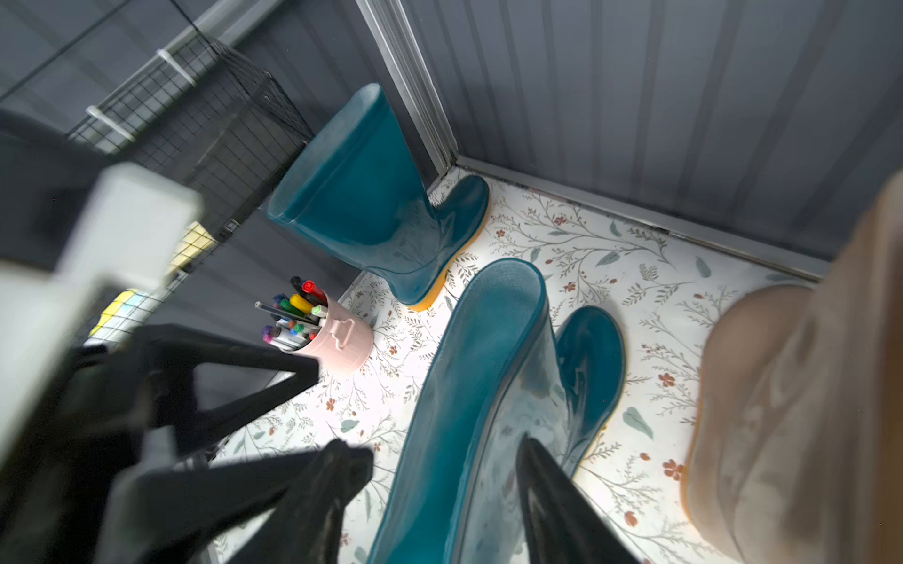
Up/down to aim the fingers at the dark teal rain boot at (349,196) (camera frame): Up.
lateral correction for the dark teal rain boot at (349,196): Left.
the pink pen cup at (343,343) lateral side relative to the gripper: Left.
fingertip approach distance the pink pen cup at (343,343): 12.0 in.
